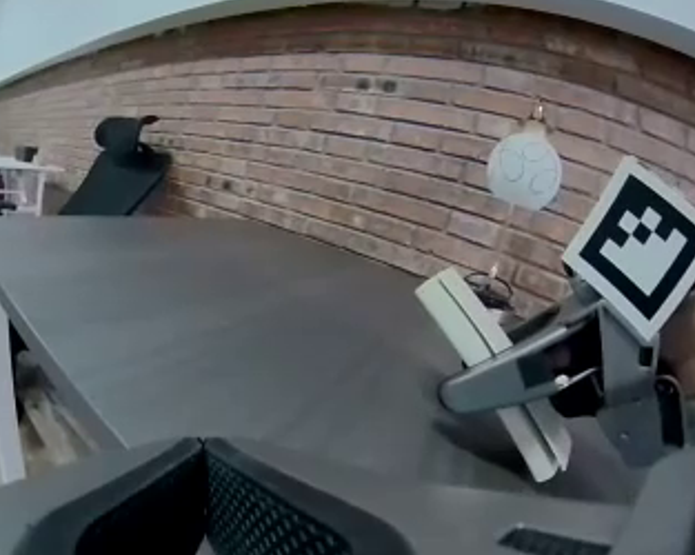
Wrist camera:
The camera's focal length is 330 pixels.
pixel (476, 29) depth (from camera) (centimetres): 74.4
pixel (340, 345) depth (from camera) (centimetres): 35.0
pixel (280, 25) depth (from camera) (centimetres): 89.9
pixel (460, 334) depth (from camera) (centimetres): 24.6
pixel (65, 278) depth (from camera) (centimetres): 25.8
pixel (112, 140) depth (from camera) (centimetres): 99.3
